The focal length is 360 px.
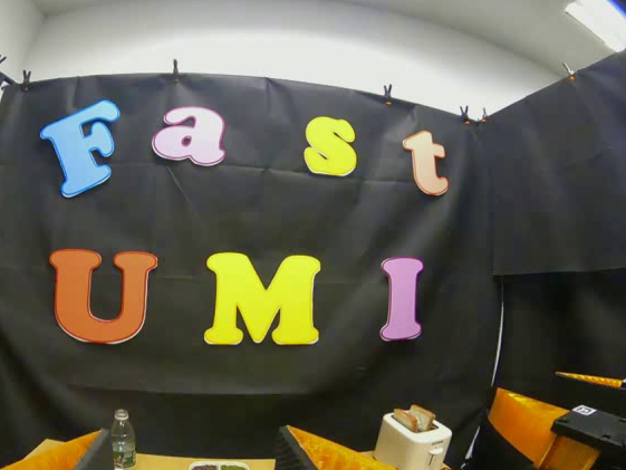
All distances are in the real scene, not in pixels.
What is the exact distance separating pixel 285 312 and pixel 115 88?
3.238 ft

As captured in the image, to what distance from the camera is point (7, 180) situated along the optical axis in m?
0.769

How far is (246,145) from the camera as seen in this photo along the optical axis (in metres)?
1.057

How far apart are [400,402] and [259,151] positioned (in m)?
0.991

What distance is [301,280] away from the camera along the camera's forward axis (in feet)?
3.404

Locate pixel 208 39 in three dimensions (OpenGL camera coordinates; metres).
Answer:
(-0.337, 0.894, -1.179)

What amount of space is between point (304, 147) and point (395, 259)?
484 mm

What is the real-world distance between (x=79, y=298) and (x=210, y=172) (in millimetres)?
563

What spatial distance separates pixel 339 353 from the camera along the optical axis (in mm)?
1006

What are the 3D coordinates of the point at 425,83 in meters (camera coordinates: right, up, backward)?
(0.550, 0.765, -1.418)

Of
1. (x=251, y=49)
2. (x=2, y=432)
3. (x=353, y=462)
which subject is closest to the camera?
(x=353, y=462)

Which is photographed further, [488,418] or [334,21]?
[334,21]

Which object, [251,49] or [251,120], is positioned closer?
[251,120]

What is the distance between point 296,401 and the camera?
0.941 m

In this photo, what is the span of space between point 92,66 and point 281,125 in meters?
0.725

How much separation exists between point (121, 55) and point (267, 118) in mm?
623

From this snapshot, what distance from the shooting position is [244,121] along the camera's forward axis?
1.072m

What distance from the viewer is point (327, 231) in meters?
1.086

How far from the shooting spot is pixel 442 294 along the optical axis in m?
1.122

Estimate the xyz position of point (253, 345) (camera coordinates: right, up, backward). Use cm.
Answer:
(-15.9, -35.6, -95.8)

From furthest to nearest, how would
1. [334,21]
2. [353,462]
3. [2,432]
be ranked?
[334,21]
[2,432]
[353,462]

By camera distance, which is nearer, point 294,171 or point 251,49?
point 294,171

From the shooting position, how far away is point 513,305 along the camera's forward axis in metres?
1.093
